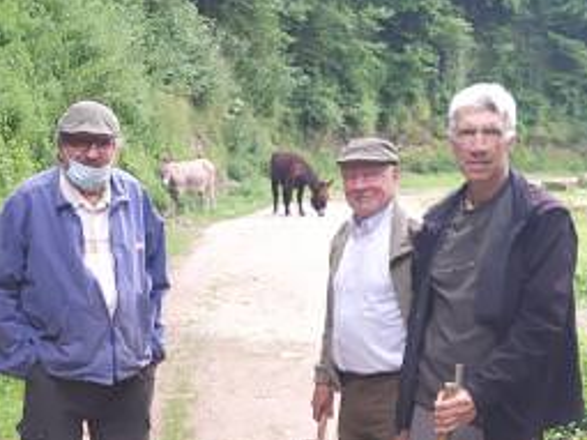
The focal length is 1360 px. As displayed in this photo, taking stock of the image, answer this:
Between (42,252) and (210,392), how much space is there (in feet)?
16.8

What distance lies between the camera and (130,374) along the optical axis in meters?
5.18

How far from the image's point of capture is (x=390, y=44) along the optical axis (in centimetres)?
4412

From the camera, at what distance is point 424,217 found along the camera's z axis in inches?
198

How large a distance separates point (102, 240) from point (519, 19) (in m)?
46.0

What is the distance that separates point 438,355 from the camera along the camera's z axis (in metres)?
4.64

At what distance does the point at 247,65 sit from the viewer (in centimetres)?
3398

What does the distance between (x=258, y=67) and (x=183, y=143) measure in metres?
9.18

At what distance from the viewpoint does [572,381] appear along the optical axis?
14.9ft

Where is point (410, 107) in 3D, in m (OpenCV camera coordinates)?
(3.69, -3.58, 43.23)

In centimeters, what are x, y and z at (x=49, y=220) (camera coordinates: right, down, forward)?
(-93, 0, 512)

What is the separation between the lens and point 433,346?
4.66m

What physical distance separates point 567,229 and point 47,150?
1296cm

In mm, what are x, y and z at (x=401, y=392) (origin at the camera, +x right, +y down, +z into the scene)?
(372, 599, 4745)

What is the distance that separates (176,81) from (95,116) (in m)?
21.7

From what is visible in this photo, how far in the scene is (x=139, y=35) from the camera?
77.1 ft

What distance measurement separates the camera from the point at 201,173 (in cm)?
2246

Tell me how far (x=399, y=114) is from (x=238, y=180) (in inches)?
567
